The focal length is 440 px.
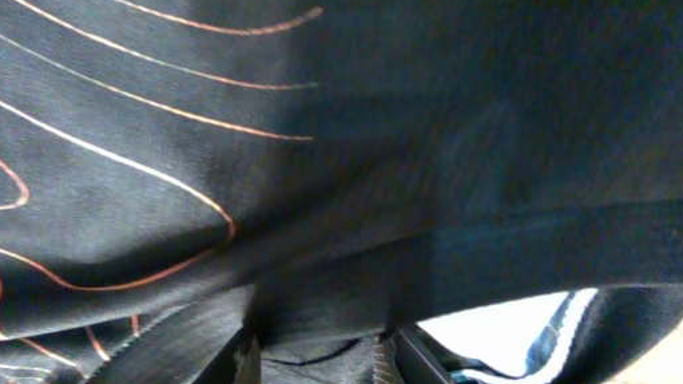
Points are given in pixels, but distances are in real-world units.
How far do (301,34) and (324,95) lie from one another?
0.048ft

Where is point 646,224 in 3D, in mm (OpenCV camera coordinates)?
(76, 8, 113)

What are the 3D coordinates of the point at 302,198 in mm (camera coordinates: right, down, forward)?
(-10, 2, 113)

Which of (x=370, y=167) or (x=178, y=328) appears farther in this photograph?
(x=178, y=328)

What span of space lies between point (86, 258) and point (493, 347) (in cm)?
12.6

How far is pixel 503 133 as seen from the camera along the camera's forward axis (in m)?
0.105

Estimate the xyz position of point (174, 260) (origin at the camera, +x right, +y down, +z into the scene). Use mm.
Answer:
(-48, 20, 121)

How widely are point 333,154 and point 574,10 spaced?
0.060 m

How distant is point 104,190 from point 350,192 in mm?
67

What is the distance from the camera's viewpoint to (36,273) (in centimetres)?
12.3

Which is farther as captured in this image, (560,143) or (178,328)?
(178,328)

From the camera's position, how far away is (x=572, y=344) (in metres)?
0.131

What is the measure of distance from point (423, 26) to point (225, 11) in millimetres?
43

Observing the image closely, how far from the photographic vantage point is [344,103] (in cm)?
10.3

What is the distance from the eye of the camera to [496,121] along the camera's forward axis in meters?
0.104

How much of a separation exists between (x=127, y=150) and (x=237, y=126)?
0.031m

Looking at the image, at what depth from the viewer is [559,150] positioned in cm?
10.7

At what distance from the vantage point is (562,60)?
10.0cm

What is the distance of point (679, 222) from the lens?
0.113 m

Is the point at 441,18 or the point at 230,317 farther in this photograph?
the point at 230,317

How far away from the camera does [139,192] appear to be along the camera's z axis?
0.374 ft
